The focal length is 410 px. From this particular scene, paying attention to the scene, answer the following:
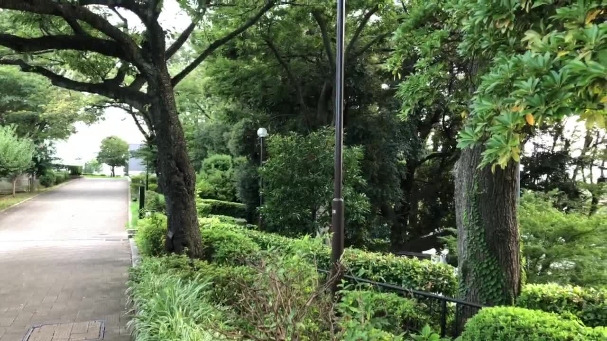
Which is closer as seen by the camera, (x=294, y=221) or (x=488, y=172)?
(x=488, y=172)

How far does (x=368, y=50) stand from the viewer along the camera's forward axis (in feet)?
48.0

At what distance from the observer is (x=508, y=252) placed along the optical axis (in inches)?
215

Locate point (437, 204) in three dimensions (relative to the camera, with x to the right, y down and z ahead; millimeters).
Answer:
(6528, 1652, 19875)

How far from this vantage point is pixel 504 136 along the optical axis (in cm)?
190

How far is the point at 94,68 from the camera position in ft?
34.1

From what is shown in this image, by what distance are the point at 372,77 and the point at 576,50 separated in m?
13.6

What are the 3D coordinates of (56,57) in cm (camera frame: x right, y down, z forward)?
(-679, -311, 1122)

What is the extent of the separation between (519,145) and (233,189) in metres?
20.0

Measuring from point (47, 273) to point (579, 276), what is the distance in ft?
33.5

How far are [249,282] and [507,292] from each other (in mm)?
3454

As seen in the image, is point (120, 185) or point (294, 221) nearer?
point (294, 221)

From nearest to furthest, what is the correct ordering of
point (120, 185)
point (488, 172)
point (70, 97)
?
point (488, 172), point (70, 97), point (120, 185)

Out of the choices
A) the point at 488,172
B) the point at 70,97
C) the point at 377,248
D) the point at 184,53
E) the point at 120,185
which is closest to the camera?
the point at 488,172

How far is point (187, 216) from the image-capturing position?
8.09m

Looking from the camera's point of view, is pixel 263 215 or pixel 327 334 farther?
pixel 263 215

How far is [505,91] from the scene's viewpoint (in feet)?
6.66

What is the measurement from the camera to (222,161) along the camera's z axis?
21.7 m

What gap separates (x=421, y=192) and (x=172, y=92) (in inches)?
563

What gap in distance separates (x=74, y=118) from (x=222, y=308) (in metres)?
27.6

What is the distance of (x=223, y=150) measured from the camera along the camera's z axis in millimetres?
23297

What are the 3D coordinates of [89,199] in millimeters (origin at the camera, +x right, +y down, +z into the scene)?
(-13626, 1860, 26016)

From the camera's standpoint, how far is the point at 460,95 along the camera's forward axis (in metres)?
4.71
